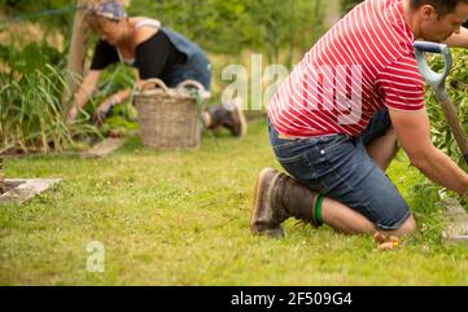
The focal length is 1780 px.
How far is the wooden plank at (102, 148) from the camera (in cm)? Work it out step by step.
Opposite edges: (86, 157), (122, 138)
True size: about 26.9 cm
Size in the image = sqrt((122 - 86)^2 + (157 - 138)^2) = 41 px
Distance = focal length * true size / size in the image = 1780 * 26.9 / 41 = 1167.9 cm
